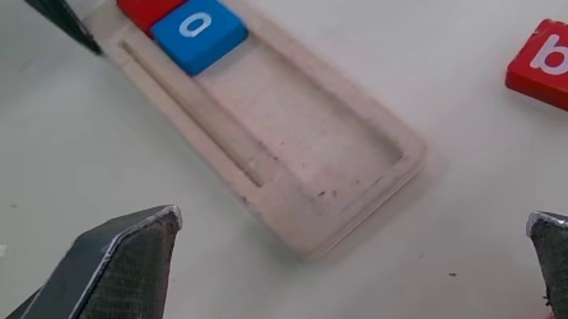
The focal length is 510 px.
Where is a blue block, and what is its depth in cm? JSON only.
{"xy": [200, 32], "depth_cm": 21.9}
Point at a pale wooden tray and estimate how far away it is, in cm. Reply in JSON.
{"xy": [306, 146], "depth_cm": 18.6}
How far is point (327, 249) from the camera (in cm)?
15.9
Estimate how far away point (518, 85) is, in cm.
17.7
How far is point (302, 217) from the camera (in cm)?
16.6
